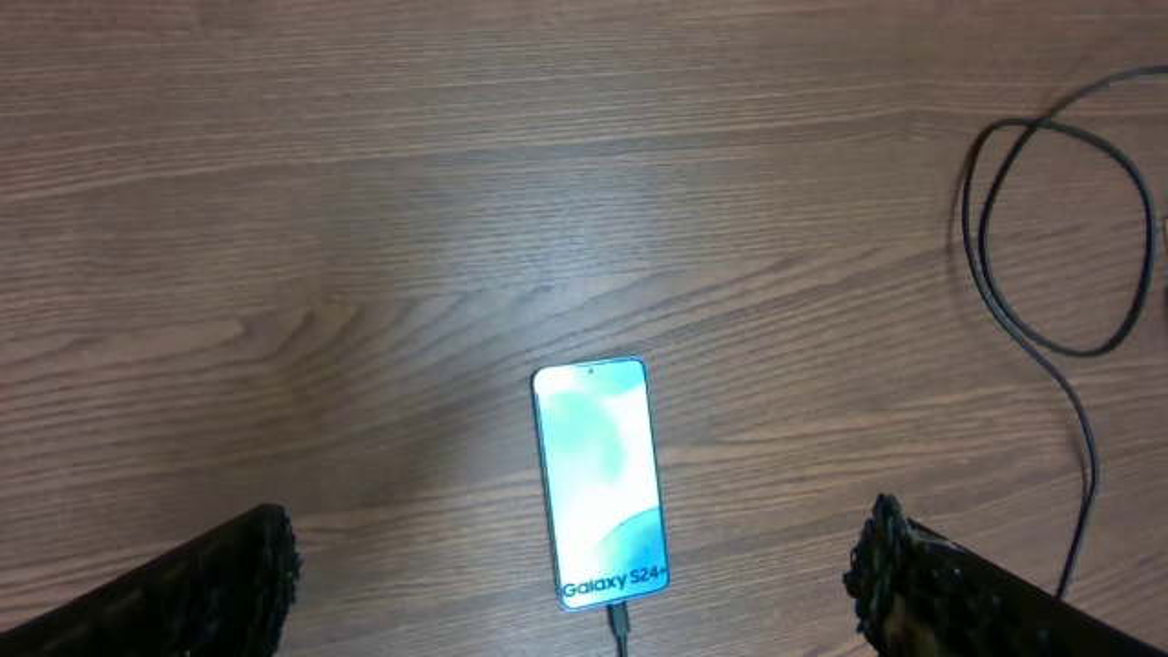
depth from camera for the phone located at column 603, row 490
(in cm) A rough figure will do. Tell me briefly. The phone located at column 603, row 490 lies at roughly 39cm from the camera.
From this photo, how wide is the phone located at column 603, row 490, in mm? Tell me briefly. Edge to edge, the phone located at column 603, row 490 spans 74mm.
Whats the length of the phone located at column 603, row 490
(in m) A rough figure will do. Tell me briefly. The span of the phone located at column 603, row 490 along its longest direction is 0.16m.
